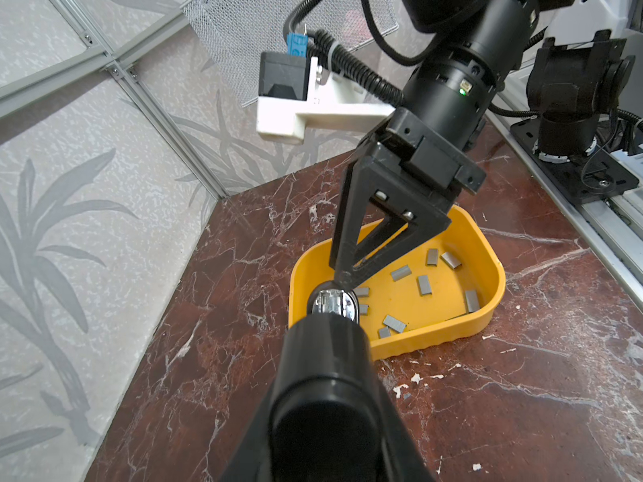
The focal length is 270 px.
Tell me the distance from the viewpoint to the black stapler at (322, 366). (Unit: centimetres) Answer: 6.5
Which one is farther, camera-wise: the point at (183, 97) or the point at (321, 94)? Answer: point at (183, 97)
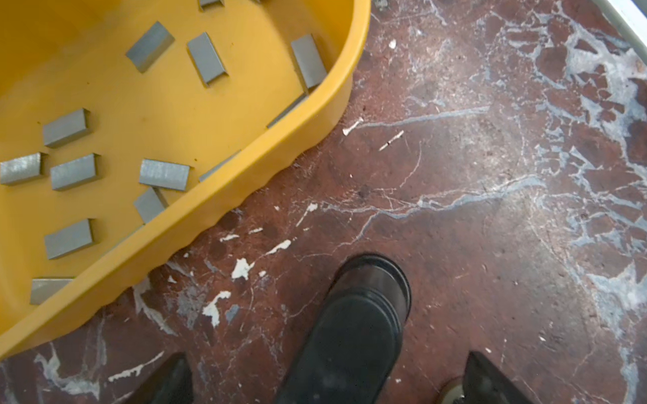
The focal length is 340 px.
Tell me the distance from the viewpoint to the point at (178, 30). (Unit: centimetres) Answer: 19.4
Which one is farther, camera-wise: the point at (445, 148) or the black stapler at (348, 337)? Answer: point at (445, 148)
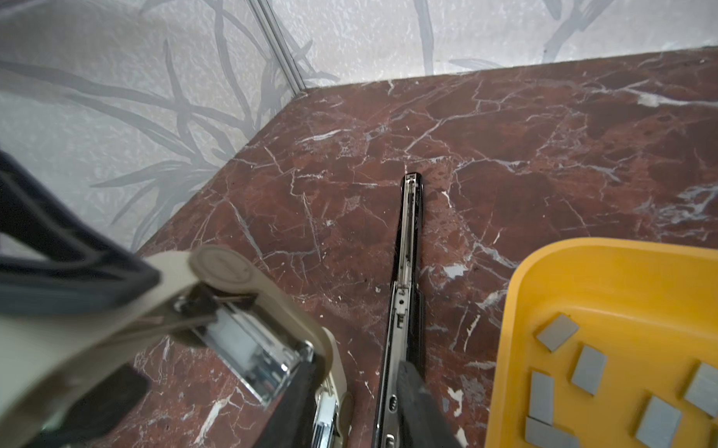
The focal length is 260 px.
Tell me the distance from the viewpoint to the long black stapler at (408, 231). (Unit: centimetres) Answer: 27.0
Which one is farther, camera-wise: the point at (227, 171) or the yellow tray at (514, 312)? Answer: point at (227, 171)
